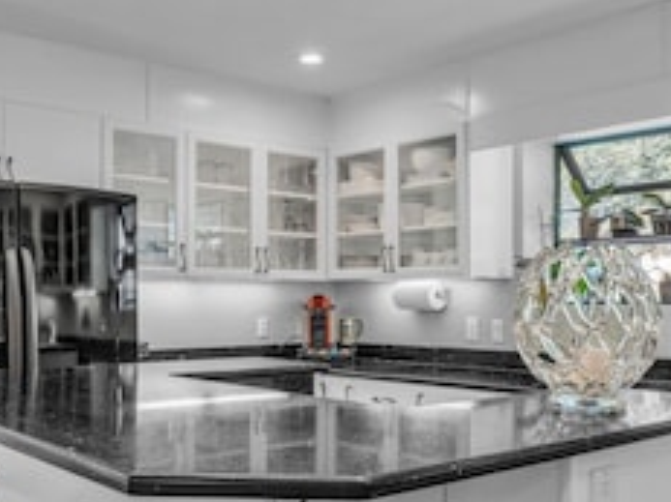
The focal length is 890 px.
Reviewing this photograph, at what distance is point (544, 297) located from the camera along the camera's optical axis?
6.20 ft

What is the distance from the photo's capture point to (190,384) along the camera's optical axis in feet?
8.03

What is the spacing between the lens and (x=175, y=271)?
469 centimetres

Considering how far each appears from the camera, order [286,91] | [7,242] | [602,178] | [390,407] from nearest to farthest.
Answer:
1. [390,407]
2. [7,242]
3. [602,178]
4. [286,91]

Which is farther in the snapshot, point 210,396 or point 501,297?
point 501,297

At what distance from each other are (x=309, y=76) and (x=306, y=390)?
1.77 meters

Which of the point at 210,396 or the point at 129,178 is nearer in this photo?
the point at 210,396

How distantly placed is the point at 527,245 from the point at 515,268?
0.13 meters

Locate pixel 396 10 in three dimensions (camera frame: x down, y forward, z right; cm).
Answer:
(-105, 398, 27)

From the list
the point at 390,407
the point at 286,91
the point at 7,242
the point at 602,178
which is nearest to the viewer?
the point at 390,407

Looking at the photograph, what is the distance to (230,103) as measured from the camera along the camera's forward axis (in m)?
5.12

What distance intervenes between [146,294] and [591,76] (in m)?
2.57

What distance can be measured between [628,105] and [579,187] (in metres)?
0.66

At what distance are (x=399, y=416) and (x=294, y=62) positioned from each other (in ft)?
11.0

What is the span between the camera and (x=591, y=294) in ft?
6.02

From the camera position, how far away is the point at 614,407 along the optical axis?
1.84 metres

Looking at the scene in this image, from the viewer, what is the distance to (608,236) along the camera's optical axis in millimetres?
4292

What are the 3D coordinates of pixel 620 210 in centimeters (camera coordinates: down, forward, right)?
(-19, 430, 139)

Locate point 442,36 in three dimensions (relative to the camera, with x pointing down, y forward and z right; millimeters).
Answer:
(-1026, 4342, 522)

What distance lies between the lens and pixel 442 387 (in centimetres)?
420

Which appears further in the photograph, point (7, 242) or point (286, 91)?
point (286, 91)

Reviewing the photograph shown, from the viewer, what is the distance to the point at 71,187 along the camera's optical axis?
3970 millimetres

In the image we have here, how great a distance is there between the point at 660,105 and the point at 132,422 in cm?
284
